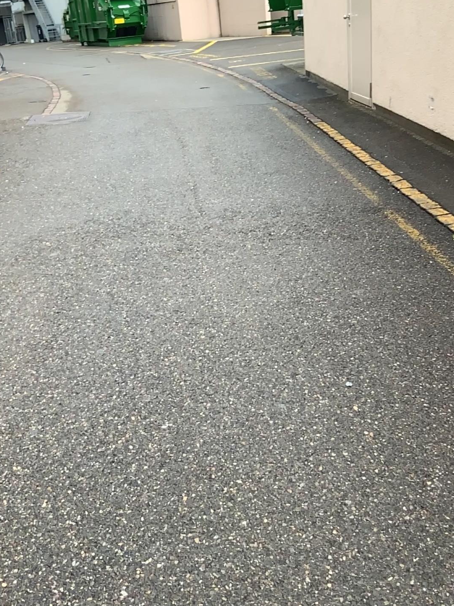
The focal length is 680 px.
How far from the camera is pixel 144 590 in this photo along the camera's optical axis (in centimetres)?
196

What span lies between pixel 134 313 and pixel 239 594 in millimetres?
1889

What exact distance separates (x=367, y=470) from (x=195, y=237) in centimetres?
250

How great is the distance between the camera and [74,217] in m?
4.94

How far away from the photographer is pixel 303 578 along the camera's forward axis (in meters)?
1.96

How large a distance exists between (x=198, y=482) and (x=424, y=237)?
8.64ft

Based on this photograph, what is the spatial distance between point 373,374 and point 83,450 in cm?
125

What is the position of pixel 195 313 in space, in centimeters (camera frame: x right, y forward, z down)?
(-16, 354, 5)

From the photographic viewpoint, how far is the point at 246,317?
3.48 metres

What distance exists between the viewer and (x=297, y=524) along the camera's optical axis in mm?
2155

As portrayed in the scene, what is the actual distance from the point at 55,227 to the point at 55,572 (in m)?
3.13

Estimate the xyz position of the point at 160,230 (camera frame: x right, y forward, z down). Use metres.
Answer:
(-0.46, 4.67, -0.50)

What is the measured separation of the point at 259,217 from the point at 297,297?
1.29 meters

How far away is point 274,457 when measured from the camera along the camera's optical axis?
2464 mm

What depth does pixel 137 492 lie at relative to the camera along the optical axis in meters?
2.34

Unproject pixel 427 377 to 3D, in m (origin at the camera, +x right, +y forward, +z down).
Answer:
(0.85, 2.88, 0.31)

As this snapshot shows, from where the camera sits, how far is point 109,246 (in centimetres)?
445

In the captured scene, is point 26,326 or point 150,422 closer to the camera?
point 150,422

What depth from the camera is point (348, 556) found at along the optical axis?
6.65 feet
